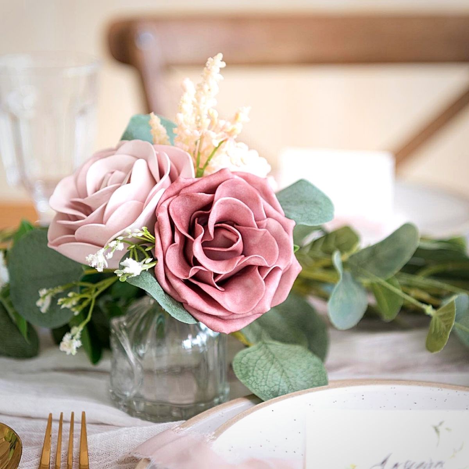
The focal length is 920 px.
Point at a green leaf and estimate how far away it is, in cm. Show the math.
Pixel: (38, 277)
Edge pixels: (31, 231), (47, 326)
Apparent size = √((47 - 31)² + (326 - 231)²) = 96 px
Actual size ≈ 5.9 cm
Depth = focal length · actual size / apparent size = 920 · 5.9 / 96 = 56.5 cm
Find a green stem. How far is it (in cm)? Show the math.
Pixel: (401, 294)
Edge pixels: (366, 272), (433, 312)
Apparent size = √((433 - 366)² + (312 - 272)²) = 78 px
Actual size ≈ 5.0 cm
Depth = focal length · actual size / apparent size = 920 · 5.0 / 78 = 59.0 cm
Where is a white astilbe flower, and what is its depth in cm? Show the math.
Pixel: (213, 128)
Edge pixels: (187, 79), (231, 169)
Apparent size = √((231 - 187)² + (169 - 79)²) = 100 px
Actual size ≈ 5.6 cm
Depth = focal length · actual size / apparent size = 920 · 5.6 / 100 = 51.5 cm
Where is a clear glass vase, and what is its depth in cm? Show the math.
Pixel: (165, 365)
Edge pixels: (111, 330), (223, 401)
Apparent size = √((223 - 111)² + (401 - 330)²) = 133 px
Actual size ≈ 7.8 cm
Depth = focal length · actual size / apparent size = 920 · 7.8 / 133 = 54.0 cm
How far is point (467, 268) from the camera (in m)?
0.653
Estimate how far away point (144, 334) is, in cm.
53.4
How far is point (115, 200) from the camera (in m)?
0.483
